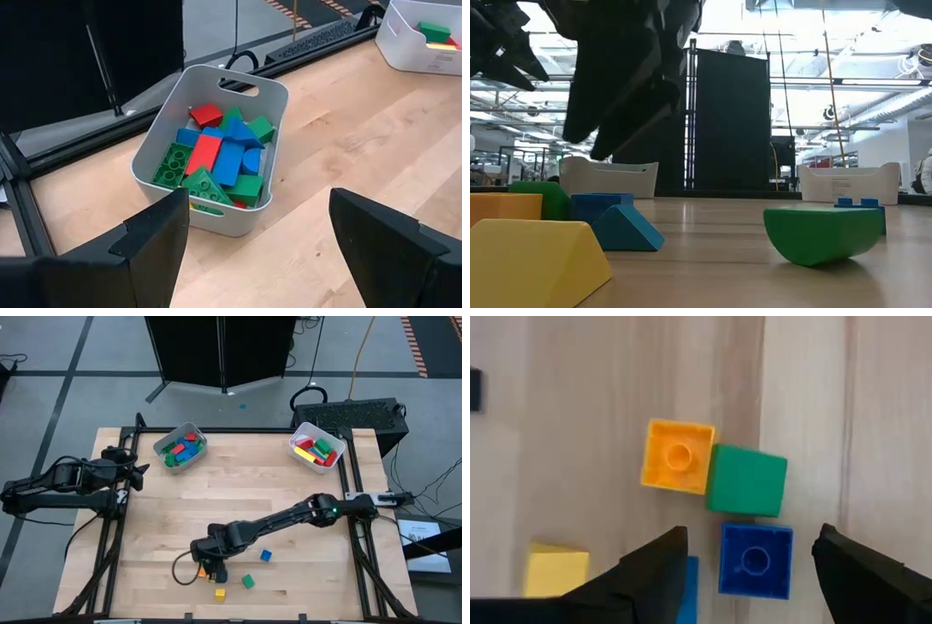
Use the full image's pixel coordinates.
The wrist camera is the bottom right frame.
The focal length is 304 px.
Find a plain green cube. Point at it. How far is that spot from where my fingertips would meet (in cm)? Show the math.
Where the fingertips would meet: pixel (754, 536), depth ≈ 10.9 cm
Plain green cube: pixel (747, 480), depth ≈ 13.3 cm
Forward = object depth - fingertip depth = 13.3 - 10.9 = 2.4 cm
Right of the fingertips ≈ -0.1 cm
Down from the fingertips ≈ -2.1 cm
Total distance = sqrt(forward^2 + right^2 + down^2) = sqrt(2.4^2 + (-0.1)^2 + (-2.1)^2) = 3.2 cm
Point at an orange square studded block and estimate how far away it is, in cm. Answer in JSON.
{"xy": [678, 456], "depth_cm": 14.1}
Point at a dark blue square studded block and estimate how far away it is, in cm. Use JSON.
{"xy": [754, 560], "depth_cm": 13.7}
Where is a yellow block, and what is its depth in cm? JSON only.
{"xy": [557, 570], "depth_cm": 15.6}
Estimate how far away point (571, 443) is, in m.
0.171
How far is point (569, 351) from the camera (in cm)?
17.4
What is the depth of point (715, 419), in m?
0.161
